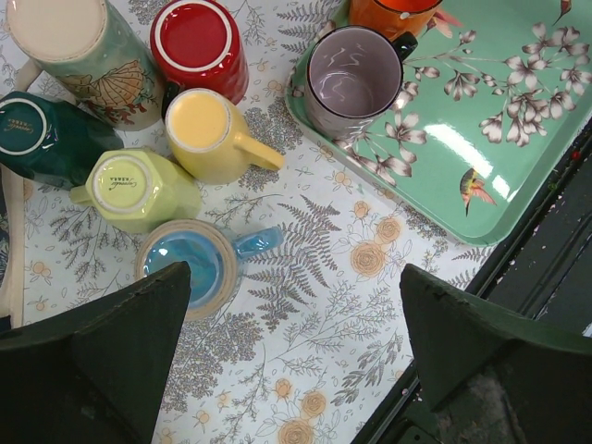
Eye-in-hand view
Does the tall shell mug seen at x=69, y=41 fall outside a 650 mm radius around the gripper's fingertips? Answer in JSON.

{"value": false}

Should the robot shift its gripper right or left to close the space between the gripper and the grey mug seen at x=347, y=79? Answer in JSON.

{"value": "right"}

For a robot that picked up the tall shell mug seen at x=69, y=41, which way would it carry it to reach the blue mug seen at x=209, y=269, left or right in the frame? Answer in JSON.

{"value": "right"}

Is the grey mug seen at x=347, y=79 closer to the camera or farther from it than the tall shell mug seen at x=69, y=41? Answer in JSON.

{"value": "farther"}

